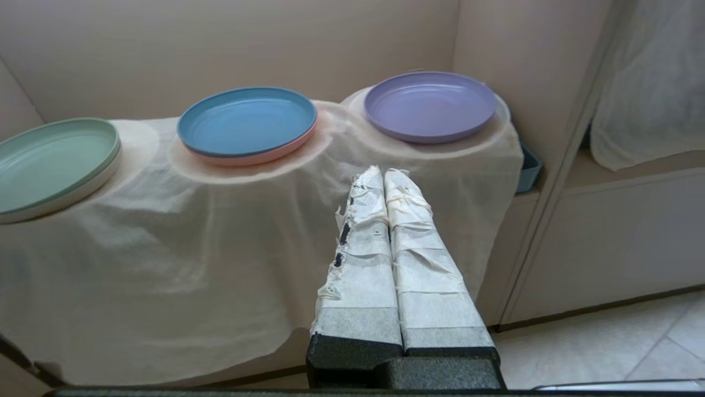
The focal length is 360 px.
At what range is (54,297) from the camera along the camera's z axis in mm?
430

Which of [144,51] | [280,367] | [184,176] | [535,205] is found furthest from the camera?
[280,367]

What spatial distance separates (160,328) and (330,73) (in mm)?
524

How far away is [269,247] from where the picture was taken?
45.6 cm

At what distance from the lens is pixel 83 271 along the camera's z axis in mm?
418

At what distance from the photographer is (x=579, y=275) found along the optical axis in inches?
26.47

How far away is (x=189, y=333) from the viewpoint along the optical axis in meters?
0.45

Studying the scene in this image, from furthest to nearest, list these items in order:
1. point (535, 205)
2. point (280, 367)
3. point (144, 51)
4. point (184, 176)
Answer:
point (280, 367) → point (144, 51) → point (535, 205) → point (184, 176)

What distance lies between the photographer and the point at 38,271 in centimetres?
41.8

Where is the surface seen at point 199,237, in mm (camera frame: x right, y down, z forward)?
(-190, 40, 438)

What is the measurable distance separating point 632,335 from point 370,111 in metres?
0.73

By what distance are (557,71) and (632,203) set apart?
0.28 m

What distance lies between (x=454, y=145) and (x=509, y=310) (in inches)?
15.99

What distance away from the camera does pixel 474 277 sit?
0.56m

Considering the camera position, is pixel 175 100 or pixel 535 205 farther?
pixel 175 100

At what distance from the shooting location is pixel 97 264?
41.8 centimetres

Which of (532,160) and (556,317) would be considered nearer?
(532,160)

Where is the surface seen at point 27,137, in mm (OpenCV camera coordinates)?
(-468, -97, 509)

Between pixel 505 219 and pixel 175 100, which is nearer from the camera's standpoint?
pixel 505 219

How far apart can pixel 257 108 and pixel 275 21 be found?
0.18 m

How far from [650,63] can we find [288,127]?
20.58 inches

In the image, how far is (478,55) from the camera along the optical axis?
0.63 meters

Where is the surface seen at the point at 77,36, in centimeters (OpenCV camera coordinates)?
(-46.0, -27.9, 59.0)
